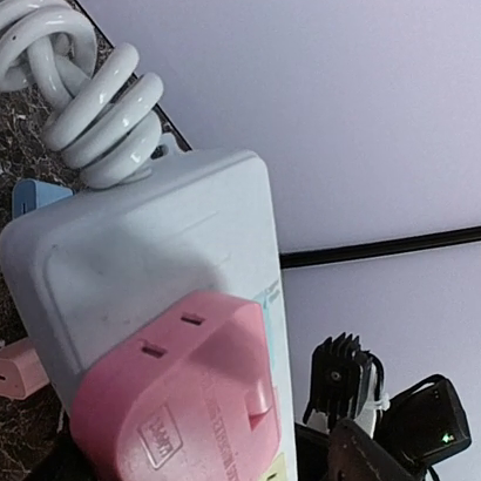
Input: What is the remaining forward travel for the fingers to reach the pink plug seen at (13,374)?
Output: Close to 9.5 cm.
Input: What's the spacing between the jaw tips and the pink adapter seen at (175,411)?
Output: Estimated at 2.4 cm.
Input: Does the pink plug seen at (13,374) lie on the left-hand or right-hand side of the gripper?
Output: Left, as far as I can tell.
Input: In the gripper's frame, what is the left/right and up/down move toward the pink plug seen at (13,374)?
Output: Move the gripper 11.8 cm to the left and 7.8 cm down.
